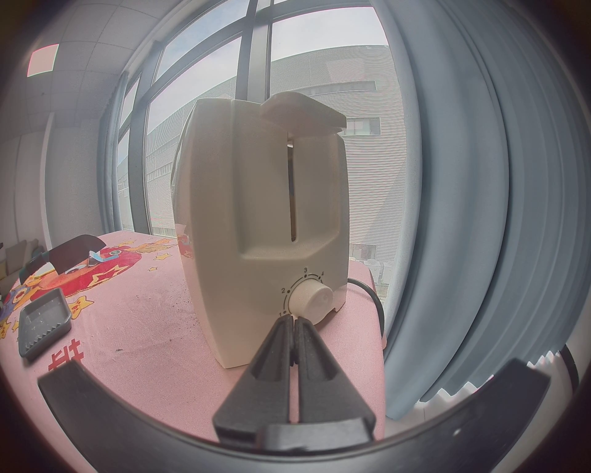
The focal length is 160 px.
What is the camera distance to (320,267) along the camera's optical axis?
112mm

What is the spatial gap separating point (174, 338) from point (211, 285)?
0.094 m

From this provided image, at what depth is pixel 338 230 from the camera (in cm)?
12.2

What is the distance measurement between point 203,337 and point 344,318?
4.90 inches

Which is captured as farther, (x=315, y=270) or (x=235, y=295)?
(x=315, y=270)

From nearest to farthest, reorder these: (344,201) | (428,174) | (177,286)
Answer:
(344,201) → (177,286) → (428,174)

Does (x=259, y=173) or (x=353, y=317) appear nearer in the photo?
(x=259, y=173)

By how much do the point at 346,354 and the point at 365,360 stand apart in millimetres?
15

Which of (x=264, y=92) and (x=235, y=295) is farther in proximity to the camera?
(x=264, y=92)

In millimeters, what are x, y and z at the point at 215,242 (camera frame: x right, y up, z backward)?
(-37, -3, -67)

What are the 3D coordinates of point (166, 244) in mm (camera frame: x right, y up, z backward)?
(-356, -26, -365)

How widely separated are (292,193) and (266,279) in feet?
0.168

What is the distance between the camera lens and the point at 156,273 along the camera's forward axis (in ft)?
0.672

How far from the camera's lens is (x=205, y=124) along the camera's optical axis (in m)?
0.058

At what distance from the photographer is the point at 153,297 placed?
0.478 feet

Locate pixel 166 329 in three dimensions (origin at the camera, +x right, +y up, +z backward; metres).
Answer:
(-0.117, -0.085, -0.106)

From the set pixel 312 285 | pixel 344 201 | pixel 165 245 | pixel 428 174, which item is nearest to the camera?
pixel 312 285

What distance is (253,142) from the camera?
0.073 metres

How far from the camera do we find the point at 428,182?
0.946 ft

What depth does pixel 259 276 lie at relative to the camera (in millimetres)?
82

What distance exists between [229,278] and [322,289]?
57mm

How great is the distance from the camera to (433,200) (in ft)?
0.922
